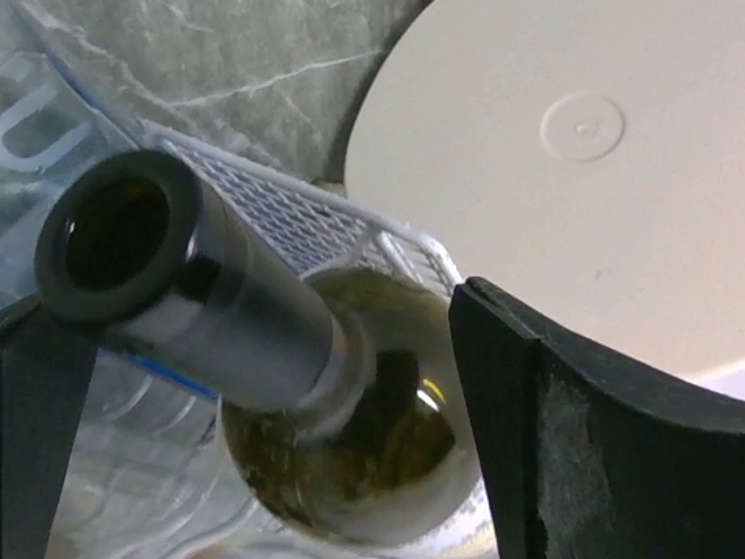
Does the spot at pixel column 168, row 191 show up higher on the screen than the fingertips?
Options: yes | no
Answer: yes
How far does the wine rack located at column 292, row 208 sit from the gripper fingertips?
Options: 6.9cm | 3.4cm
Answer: 6.9cm
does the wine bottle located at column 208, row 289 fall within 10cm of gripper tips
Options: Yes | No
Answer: Yes
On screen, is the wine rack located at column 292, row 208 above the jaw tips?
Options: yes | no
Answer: yes
